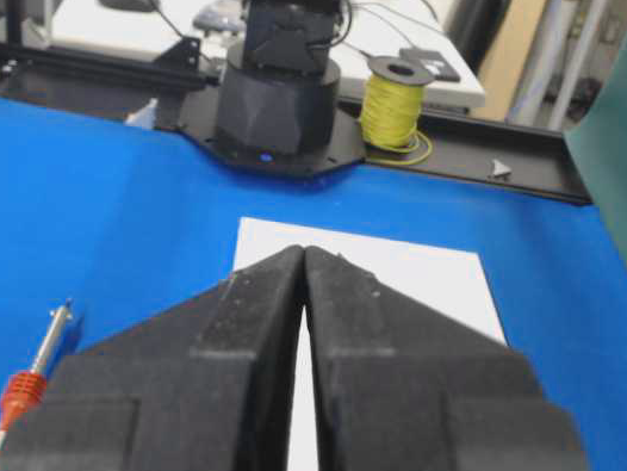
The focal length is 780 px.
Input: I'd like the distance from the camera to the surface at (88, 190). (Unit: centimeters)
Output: Maybe 58.5 centimeters.
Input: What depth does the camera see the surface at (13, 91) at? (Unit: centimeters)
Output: Around 75.0 centimeters.
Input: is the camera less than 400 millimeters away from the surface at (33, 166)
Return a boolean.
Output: false
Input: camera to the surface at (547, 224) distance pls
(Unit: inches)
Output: Roughly 25.6 inches from the viewpoint.
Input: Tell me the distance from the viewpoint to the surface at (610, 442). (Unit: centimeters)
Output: About 44.9 centimeters from the camera.
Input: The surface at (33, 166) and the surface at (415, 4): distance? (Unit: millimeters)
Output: My estimate is 870 millimeters.
